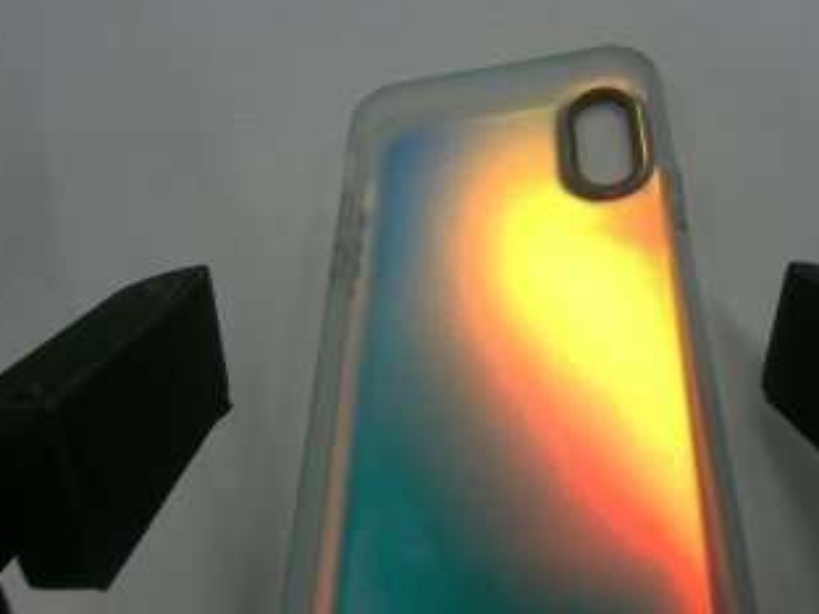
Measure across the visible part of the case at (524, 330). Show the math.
Physical size ≈ 8.0 cm
Opposite edges: (321, 330), (704, 330)
Size in pixels = 704 - 321 = 383 px
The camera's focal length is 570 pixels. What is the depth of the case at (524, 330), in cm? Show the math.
Distance = focal length * physical size / size in pixels = 570 * 8.0 / 383 = 11.9 cm
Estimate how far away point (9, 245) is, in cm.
16.5
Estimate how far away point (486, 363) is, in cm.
11.6
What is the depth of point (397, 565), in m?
0.102
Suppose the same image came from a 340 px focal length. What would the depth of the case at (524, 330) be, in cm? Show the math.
Distance = focal length * physical size / size in pixels = 340 * 8.0 / 383 = 7.1 cm
